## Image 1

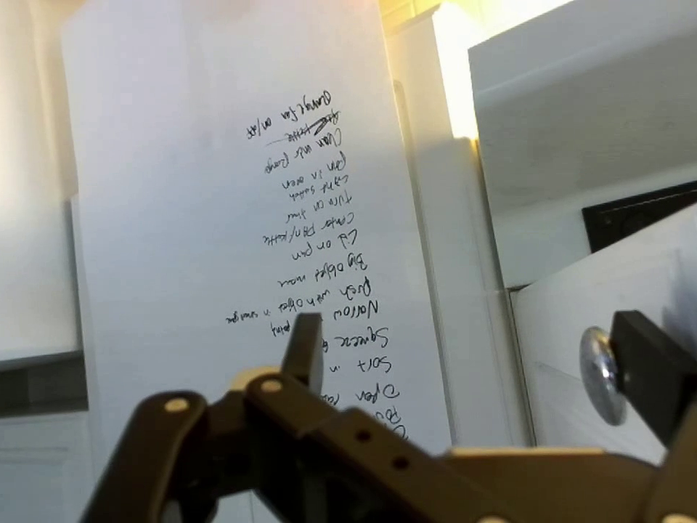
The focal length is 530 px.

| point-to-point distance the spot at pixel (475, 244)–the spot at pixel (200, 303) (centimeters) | 40.1 |
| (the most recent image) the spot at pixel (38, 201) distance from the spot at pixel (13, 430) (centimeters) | 45.9 |
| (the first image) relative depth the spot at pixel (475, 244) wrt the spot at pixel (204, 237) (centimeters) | -21.7 |
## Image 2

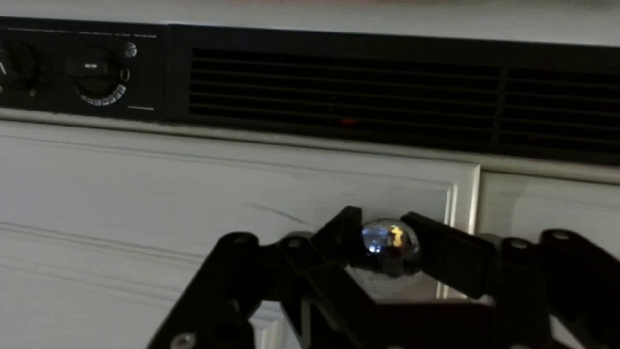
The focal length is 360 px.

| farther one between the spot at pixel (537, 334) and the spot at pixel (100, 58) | spot at pixel (100, 58) |
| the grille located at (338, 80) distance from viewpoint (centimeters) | 17.3 |
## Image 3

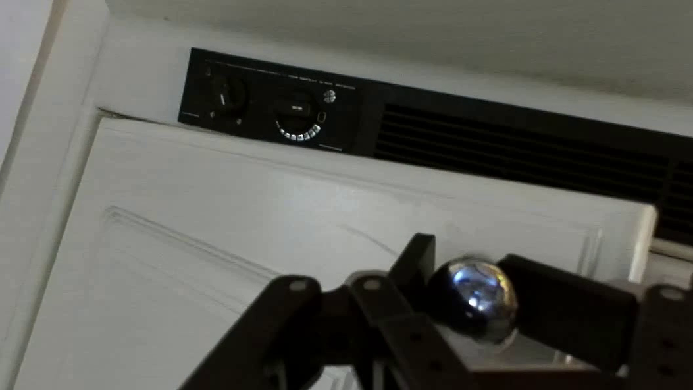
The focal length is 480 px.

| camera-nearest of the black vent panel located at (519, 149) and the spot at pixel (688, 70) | spot at pixel (688, 70) |
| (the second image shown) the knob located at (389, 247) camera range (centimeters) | 15.0 |
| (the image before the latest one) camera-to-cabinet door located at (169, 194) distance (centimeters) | 19.8 |
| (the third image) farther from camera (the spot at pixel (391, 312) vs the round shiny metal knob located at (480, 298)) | round shiny metal knob located at (480, 298) |
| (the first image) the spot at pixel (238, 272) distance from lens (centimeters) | 68.9 |
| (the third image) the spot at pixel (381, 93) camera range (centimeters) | 28.3 |
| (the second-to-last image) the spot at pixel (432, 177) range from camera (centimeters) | 17.9 |
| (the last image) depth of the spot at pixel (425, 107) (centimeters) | 27.3 |
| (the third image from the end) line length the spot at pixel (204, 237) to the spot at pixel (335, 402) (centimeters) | 29.1 |
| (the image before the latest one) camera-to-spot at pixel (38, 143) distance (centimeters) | 21.3 |
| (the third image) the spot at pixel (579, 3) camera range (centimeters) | 20.0 |
